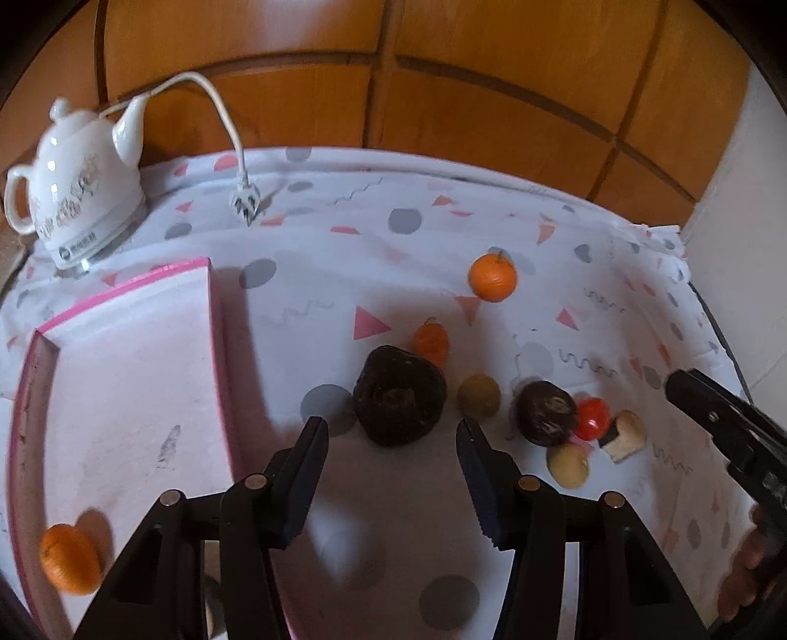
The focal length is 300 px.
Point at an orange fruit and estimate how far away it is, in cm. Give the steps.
Position in the image: (493, 276)
Opposite edges: (475, 260), (509, 295)
Size in pixels = √((509 − 475)² + (295 − 260)²) = 49 px
Real size ≈ 3.8 cm
Depth = focal length × real size / size in pixels = 300 × 3.8 / 49 = 23.3 cm
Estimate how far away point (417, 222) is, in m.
0.26
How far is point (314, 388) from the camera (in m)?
0.16
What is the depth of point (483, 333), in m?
0.21
